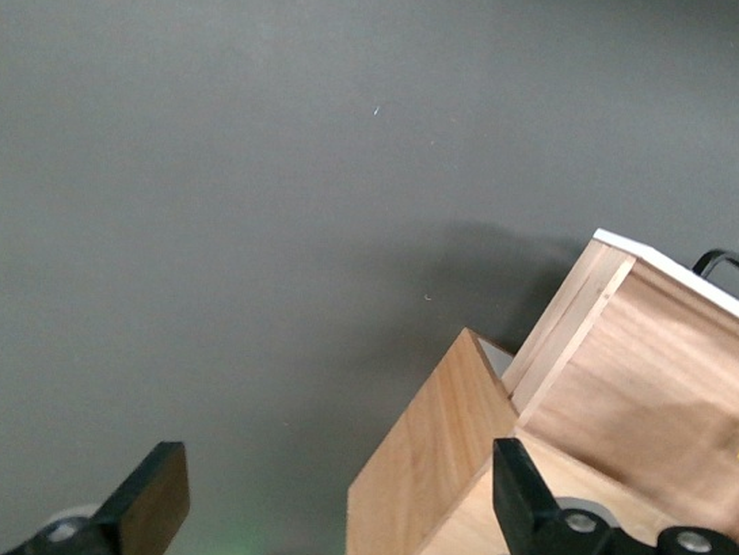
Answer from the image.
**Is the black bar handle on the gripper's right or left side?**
Right.

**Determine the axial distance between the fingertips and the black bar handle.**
Around 0.266 m.

